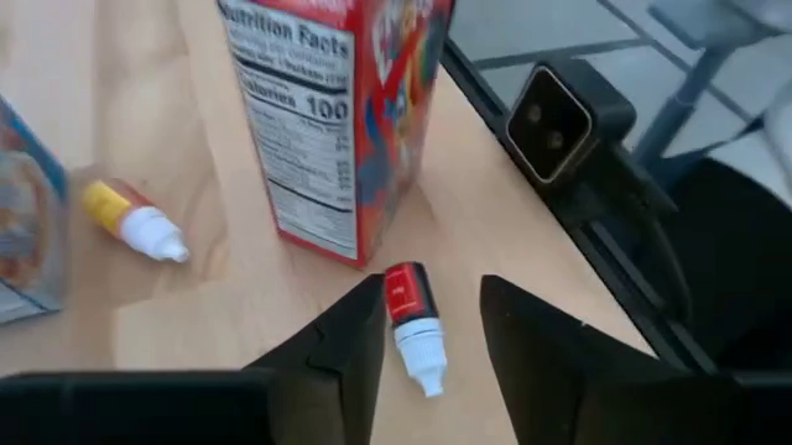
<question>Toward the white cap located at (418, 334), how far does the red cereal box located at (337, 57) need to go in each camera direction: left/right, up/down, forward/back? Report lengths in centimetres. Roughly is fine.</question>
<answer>2 right, 8 down and 5 forward</answer>
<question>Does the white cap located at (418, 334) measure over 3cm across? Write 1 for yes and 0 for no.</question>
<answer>0</answer>
